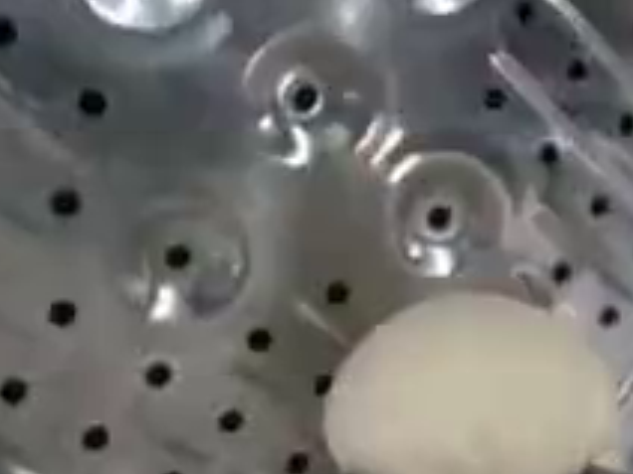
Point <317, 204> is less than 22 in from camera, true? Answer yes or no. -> Yes.
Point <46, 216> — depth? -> 9.4 in.
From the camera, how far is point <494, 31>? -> 10.2 in.
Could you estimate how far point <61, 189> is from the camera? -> 9.4 in.
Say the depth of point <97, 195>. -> 9.5 in.
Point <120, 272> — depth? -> 9.7 in.
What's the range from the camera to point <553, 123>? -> 10.7 in.
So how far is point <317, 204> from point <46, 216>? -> 2.6 in.
